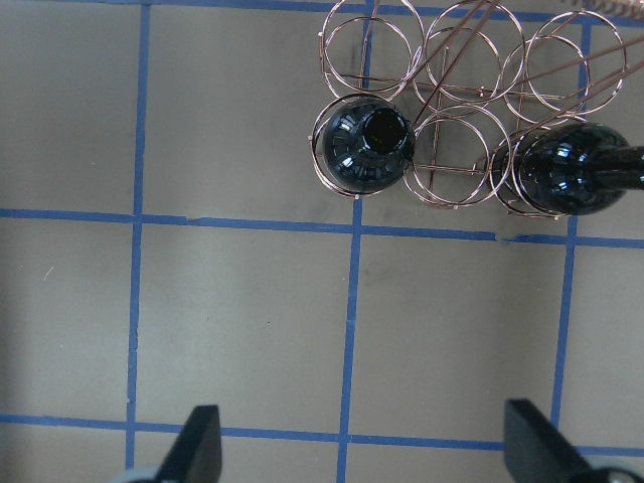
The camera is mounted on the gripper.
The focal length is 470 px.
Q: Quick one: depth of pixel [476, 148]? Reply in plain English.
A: 51.2 cm, roughly.
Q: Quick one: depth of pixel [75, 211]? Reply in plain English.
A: 52.0 cm, roughly.
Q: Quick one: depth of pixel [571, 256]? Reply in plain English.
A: 51.9 cm, roughly.
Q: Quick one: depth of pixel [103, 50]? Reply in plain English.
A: 50.8 cm, roughly.
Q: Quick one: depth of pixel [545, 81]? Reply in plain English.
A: 50.7 cm, roughly.
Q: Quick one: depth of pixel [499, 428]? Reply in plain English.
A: 53.1 cm, roughly.
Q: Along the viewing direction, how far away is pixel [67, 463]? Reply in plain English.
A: Maybe 53.9 cm.
